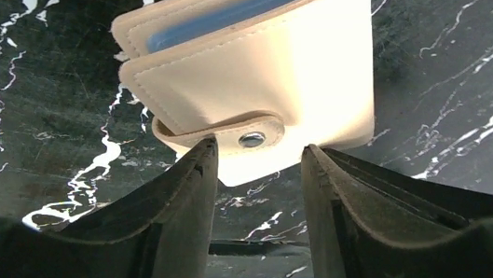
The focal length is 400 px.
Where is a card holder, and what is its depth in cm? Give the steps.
Pixel: (247, 67)
Edge pixels: (149, 108), (371, 35)
Span in pixels = sqrt((371 - 149)**2 + (108 - 35)**2) = 234 px
Physical span ~ 7.6 cm
Distance = focal length * physical span / span in pixels = 400 * 7.6 / 234 = 13.0 cm
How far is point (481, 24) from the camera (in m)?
0.165
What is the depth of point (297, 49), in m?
0.123
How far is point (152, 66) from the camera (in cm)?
11.5
